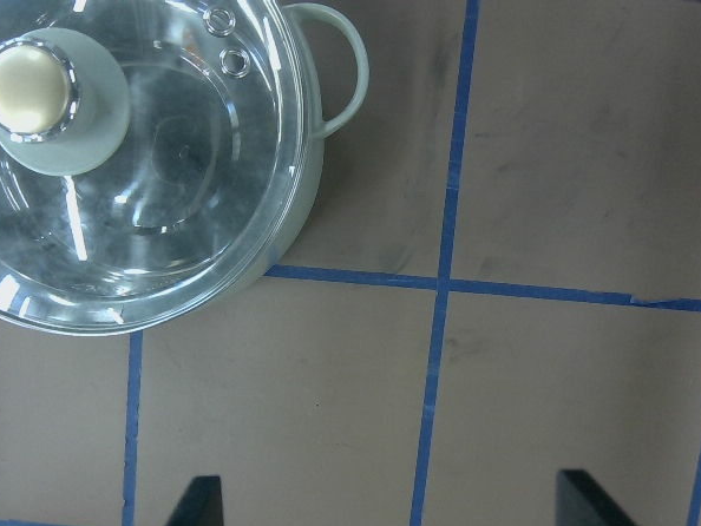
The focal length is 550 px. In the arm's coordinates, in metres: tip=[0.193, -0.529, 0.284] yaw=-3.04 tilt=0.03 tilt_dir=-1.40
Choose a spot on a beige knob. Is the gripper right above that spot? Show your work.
Beige knob: at (25, 83)
Spot straight below the gripper: (360, 332)
Gap right in the image ≈ -0.145 m
Gap up in the image ≈ 0.141 m
Image right, in the arm's axes = (cos(yaw), sin(yaw)) = (cos(-3.04), sin(-3.04)) = (-0.995, -0.101)
Image up, in the arm's axes = (-sin(yaw), cos(yaw)) = (0.101, -0.995)
Move = gap right * image right + gap up * image up = -0.145 * (-0.995, -0.101) + 0.141 * (0.101, -0.995) = (0.159, -0.126) m
Goal = tip + move = (0.193, -0.529) + (0.159, -0.126) = (0.352, -0.655) m
Length of the move = sqrt(0.159^2 + (-0.126)^2) = 0.203 m
Lined up (within 0.02 m)? 0.203 >= 0.02, so no
